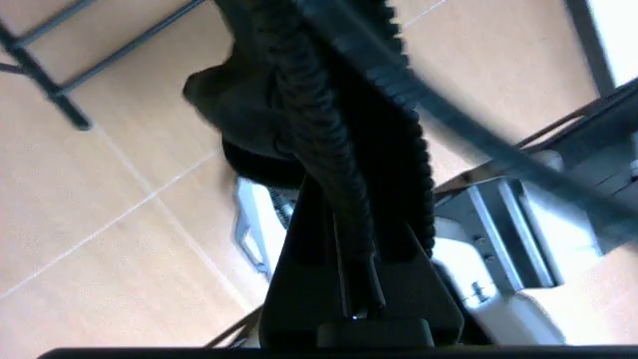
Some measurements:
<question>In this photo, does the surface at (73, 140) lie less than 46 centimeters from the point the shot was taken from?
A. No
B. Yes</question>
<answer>A</answer>
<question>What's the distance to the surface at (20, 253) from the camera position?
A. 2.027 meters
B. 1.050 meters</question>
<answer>B</answer>
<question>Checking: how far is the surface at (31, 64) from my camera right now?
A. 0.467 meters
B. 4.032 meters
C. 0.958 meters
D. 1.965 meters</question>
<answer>C</answer>
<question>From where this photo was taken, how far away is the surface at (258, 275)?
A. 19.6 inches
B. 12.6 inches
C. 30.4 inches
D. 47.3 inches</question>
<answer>D</answer>
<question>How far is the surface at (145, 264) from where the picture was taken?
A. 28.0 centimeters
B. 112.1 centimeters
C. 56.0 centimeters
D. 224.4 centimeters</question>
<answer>B</answer>
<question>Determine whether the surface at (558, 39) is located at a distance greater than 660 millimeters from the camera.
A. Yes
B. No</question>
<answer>A</answer>
